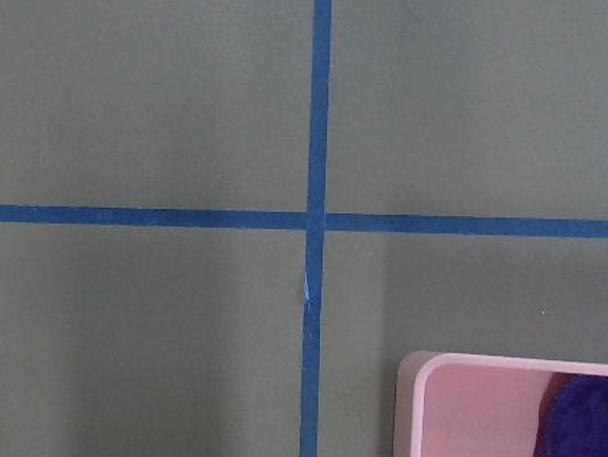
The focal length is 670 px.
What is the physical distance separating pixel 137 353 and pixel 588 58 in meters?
0.303

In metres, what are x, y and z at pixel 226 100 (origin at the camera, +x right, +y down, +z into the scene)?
(-0.044, -0.073, 0.383)

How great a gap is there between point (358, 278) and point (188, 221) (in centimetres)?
10.2

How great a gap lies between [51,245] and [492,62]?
27.1 centimetres

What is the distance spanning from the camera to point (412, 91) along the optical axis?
0.385 meters

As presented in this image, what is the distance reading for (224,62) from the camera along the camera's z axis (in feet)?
1.261

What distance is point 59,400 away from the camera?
1.209 ft

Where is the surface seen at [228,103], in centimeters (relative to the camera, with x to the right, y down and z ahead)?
(-4.3, -7.2, 38.3)

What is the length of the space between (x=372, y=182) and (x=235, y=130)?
0.083 metres

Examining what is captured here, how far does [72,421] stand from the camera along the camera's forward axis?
368 mm

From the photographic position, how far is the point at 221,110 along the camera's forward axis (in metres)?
0.382

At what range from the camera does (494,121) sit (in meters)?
0.384

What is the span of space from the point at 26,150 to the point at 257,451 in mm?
218

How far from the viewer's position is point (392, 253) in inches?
14.88

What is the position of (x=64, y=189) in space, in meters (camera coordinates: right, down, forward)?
(-0.138, -0.023, 0.378)

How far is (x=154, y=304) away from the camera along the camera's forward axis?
374mm

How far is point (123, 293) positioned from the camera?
374 millimetres

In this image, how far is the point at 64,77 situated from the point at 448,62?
0.724ft
